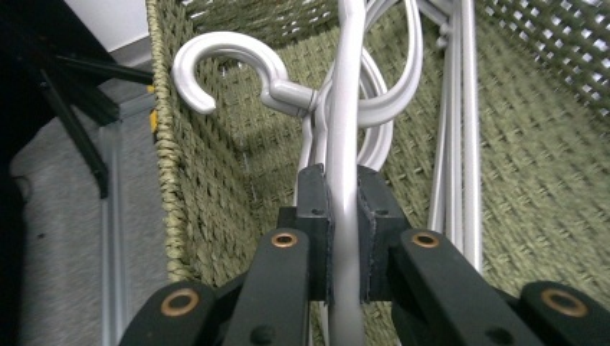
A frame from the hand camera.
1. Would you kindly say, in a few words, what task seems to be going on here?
Handling hangers at a basket
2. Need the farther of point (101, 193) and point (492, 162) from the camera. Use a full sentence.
Comparing how far point (101, 193) and point (492, 162) are from the camera, the farther is point (101, 193).
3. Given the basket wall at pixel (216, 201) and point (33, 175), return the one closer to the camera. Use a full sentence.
Of the basket wall at pixel (216, 201) and point (33, 175), the one in front from the camera's view is the basket wall at pixel (216, 201).
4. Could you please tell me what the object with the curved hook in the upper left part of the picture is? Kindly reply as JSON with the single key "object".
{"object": "hanger"}
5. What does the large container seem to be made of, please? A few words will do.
Woven, wicker-like fibre
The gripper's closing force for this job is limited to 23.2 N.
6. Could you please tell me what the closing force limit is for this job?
The closing force limit for this job is 23.2 N.
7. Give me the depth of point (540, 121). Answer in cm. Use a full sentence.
Point (540, 121) sits 22.2 cm from the camera.
